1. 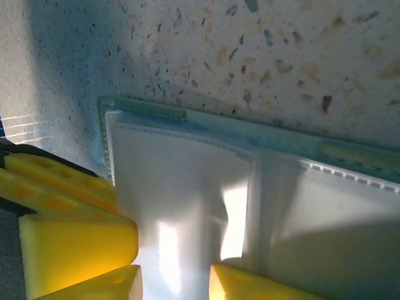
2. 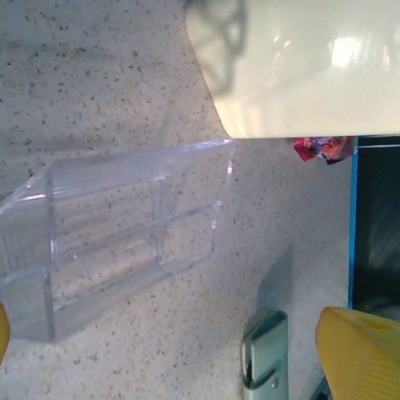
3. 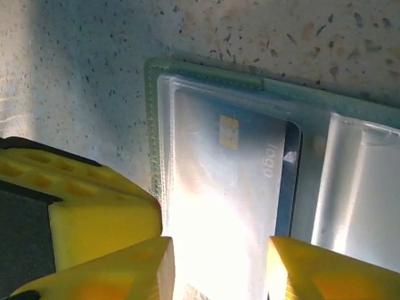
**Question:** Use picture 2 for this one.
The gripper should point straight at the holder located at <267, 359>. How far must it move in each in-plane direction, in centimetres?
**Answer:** Approximately 10.4 cm right and 20.8 cm down.

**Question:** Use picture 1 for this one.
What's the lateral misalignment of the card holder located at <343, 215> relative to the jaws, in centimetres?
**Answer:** 3.5 cm right or so.

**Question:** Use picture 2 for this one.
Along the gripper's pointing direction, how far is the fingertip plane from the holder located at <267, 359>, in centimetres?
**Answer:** 14.9 cm forward.

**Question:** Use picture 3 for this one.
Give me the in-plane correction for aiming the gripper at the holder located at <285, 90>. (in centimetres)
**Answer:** Slide 2.0 cm right and 3.4 cm up.

